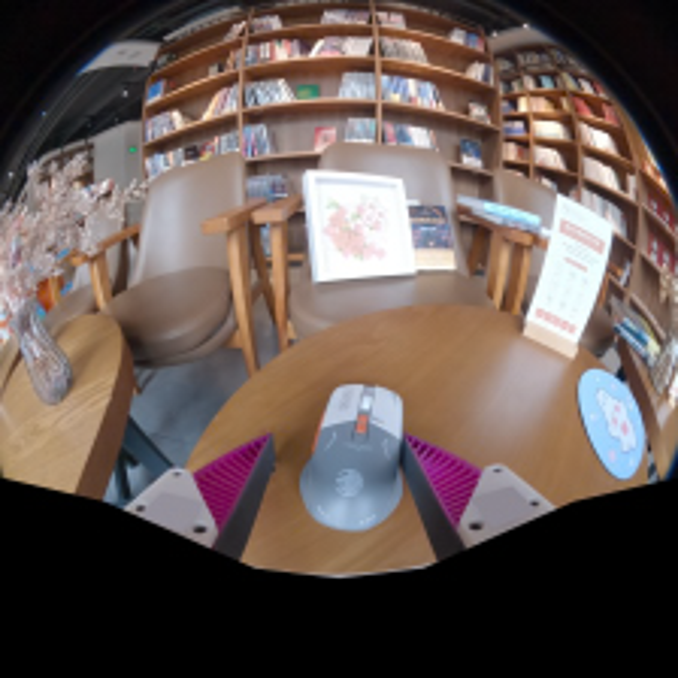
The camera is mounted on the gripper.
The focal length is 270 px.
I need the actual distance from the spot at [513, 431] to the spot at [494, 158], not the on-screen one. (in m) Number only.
1.998
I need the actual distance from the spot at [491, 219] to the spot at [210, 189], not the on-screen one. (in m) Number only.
0.868
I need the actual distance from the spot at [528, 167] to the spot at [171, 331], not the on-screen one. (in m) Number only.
3.526
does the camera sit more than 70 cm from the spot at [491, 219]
no
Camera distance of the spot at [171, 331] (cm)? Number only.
49.2
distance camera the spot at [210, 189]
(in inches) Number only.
28.5
